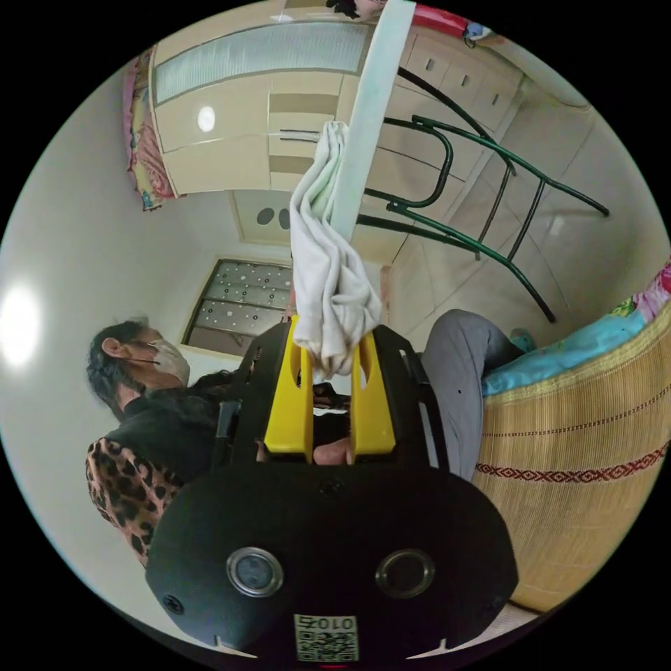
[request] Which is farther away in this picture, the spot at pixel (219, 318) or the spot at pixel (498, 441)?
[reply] The spot at pixel (219, 318).
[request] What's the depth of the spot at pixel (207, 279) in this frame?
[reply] 2.80 metres.
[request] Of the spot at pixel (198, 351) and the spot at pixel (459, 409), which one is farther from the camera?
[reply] The spot at pixel (198, 351).
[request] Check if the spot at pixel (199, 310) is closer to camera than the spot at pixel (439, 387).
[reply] No.
